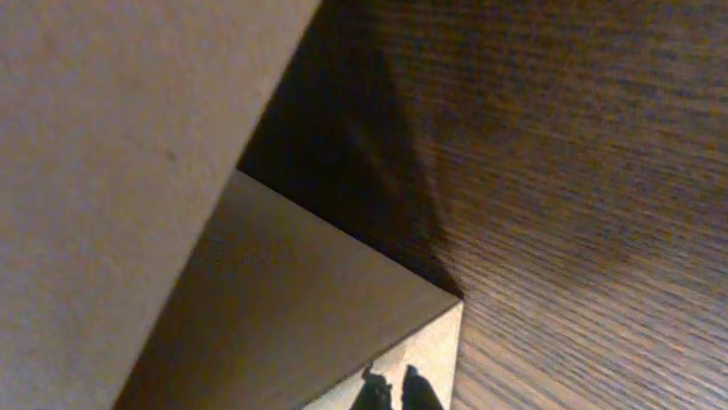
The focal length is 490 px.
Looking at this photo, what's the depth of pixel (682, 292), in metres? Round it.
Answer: The camera is 0.08 metres from pixel (682, 292).
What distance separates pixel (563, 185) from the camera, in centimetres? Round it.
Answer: The depth is 9 centimetres.
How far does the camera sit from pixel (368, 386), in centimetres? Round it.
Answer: It's about 8 centimetres away.
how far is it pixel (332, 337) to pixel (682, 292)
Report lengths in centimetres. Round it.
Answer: My estimate is 7 centimetres.
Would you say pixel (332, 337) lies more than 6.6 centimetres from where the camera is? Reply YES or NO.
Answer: YES.
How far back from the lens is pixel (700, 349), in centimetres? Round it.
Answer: About 8 centimetres.
